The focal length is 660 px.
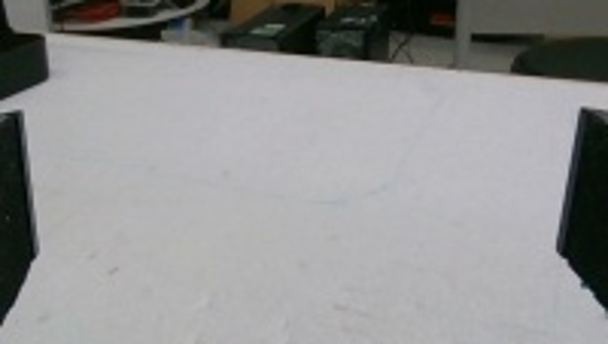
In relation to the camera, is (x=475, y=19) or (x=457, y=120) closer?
(x=457, y=120)

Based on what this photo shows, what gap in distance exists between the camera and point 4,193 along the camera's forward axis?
0.089m

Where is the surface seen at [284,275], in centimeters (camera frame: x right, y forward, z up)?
(-0.8, 24.3, -3.7)

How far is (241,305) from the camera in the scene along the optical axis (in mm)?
228

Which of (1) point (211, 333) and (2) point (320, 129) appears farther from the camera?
(2) point (320, 129)

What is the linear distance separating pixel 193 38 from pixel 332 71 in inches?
100.00

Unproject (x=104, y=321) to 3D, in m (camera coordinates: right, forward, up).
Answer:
(-0.067, 0.219, -0.050)

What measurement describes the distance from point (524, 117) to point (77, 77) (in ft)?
0.978

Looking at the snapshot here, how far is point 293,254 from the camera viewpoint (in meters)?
0.257

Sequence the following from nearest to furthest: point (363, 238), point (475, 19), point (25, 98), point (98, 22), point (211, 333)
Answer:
point (211, 333)
point (363, 238)
point (25, 98)
point (475, 19)
point (98, 22)

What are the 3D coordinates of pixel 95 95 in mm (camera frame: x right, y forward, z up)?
(-138, 423, 50)

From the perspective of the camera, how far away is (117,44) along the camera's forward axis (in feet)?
1.767

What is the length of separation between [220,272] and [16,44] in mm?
316

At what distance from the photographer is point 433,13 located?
286.6 cm

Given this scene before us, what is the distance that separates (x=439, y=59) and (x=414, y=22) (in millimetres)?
358

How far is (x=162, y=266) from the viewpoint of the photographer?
24.8 cm

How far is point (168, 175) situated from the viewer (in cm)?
31.7

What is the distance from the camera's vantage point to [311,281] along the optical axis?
24.1 cm

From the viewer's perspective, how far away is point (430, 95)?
0.410 meters

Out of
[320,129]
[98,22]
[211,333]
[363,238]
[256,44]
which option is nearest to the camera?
[211,333]

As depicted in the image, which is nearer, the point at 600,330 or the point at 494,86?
the point at 600,330

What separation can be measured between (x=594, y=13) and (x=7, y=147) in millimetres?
1954

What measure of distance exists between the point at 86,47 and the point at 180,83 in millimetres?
144
